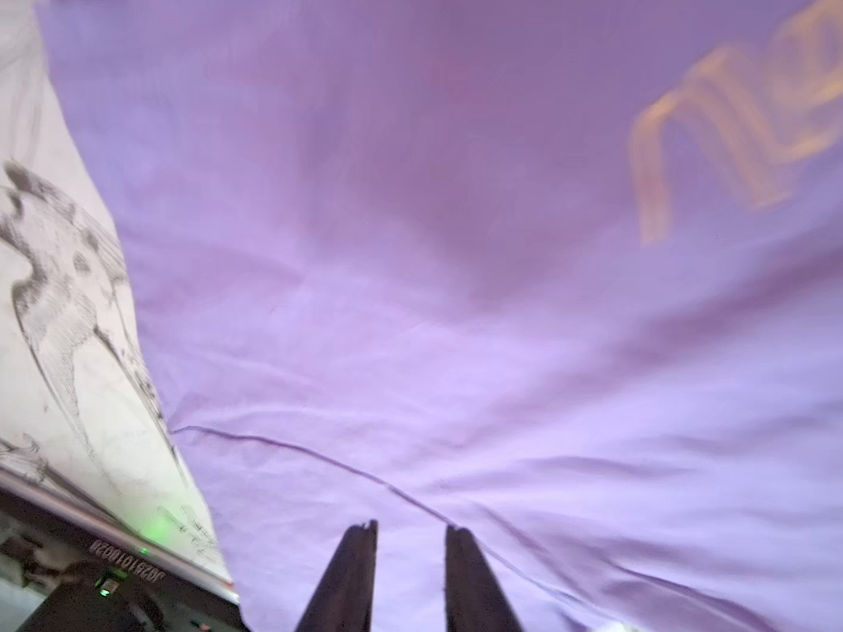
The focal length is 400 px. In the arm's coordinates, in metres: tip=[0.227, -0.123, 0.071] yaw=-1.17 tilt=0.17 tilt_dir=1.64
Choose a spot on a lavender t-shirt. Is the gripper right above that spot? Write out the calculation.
Lavender t-shirt: at (562, 250)
Where the gripper would land: (438, 397)
Error right in the picture ≈ 0.036 m
Error up in the picture ≈ 0.054 m
Picture right, in the arm's axes = (cos(yaw), sin(yaw)) = (cos(-1.17), sin(-1.17)) = (0.390, -0.921)
Picture up, in the arm's axes = (-sin(yaw), cos(yaw)) = (0.921, 0.390)
Move = error right × picture right + error up × picture up = 0.036 × (0.390, -0.921) + 0.054 × (0.921, 0.390) = (0.064, -0.012) m
Goal = tip + move = (0.227, -0.123) + (0.064, -0.012) = (0.291, -0.135) m
Length of the move = √(0.064² + (-0.012)²) = 0.065 m
Lined up (within 0.02 m)? 0.065 ≥ 0.02, so no
